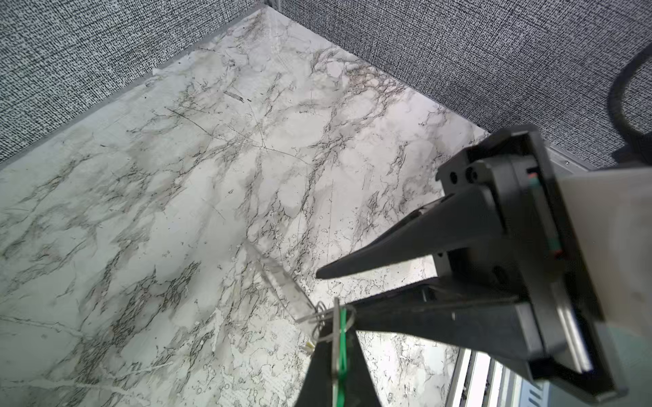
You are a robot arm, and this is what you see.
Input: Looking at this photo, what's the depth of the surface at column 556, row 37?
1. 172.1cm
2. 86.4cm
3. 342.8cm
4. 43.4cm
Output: 4. 43.4cm
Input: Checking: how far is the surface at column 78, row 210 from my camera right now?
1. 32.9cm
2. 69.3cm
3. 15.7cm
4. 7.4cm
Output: 1. 32.9cm
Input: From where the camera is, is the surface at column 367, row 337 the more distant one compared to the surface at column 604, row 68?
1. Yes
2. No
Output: 2. No
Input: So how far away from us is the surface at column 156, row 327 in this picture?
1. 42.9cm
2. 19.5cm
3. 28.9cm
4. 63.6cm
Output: 3. 28.9cm
